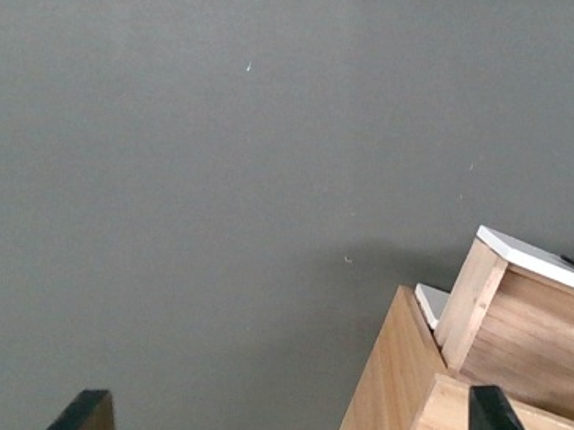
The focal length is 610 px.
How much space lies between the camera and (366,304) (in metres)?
0.600

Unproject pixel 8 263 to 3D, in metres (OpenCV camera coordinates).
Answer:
(-0.270, 0.047, 0.616)

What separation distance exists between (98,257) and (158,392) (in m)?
0.150

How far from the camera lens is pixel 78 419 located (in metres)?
0.138

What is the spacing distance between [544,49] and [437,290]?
9.76 inches

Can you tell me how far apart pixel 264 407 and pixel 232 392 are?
35 millimetres

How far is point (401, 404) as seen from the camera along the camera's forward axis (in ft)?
1.460

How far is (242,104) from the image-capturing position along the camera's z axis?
22.48 inches

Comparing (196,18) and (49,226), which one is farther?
(49,226)

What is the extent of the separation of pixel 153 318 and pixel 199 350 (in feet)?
0.180

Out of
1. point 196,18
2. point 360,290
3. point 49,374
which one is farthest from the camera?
point 49,374

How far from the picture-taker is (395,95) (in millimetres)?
560

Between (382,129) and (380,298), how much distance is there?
6.48 inches

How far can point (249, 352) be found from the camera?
2.025 ft

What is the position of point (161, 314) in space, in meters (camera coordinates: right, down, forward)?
(-0.122, 0.098, 0.615)

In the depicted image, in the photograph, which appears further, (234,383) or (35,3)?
(234,383)

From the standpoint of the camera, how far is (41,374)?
63.6 cm

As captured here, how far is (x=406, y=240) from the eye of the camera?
58.5 centimetres

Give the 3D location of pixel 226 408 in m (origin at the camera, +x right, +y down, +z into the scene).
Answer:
(-0.060, 0.196, 0.630)

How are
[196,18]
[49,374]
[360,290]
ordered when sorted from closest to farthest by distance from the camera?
[196,18]
[360,290]
[49,374]

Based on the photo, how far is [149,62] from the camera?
57.0cm

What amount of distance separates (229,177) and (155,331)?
6.80 inches

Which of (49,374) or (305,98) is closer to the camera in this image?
(305,98)
